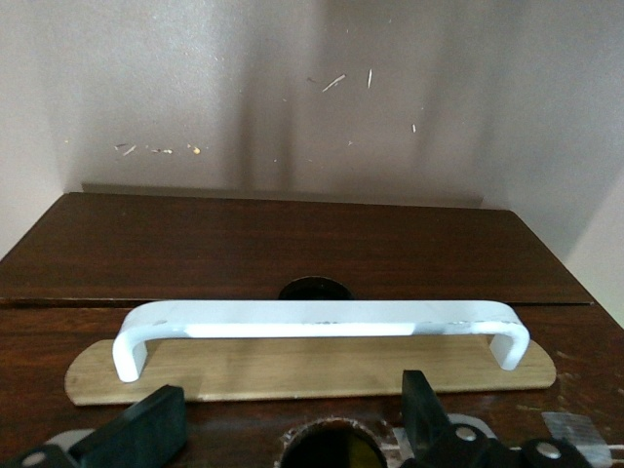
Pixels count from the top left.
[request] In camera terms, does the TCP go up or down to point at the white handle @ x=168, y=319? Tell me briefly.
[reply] Up, in its own frame.
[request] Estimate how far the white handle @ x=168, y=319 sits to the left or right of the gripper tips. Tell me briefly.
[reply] Probably 4.4 centimeters left.
